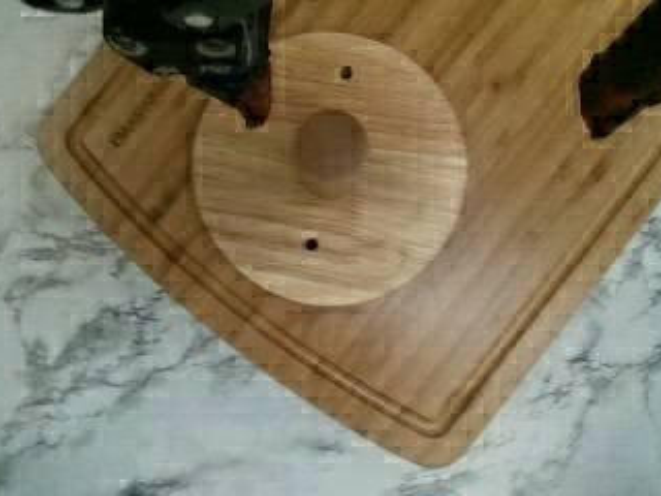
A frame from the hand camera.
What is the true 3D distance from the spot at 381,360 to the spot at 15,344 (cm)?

21.2cm.

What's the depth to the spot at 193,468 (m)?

0.365m.

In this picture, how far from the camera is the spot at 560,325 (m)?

0.357m.

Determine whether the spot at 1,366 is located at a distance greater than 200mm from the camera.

Yes.

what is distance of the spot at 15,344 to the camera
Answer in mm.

365mm.

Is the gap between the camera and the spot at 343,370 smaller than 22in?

Yes.

